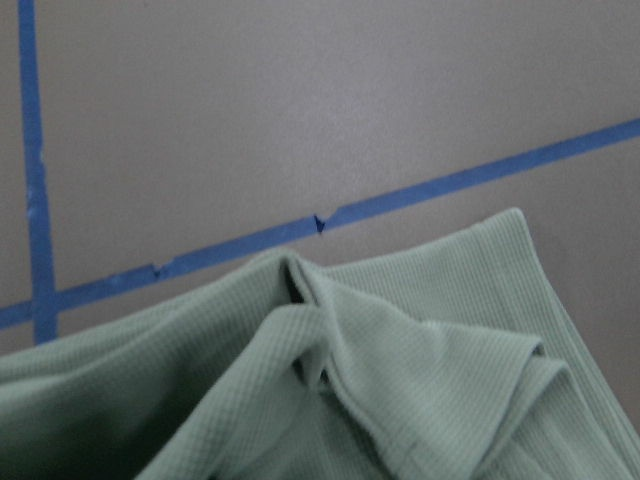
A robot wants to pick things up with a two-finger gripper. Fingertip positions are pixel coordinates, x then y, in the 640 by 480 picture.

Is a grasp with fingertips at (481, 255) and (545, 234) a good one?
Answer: Yes

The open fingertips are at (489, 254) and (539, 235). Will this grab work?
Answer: Yes

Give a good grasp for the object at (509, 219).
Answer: [[481, 257], [547, 235]]

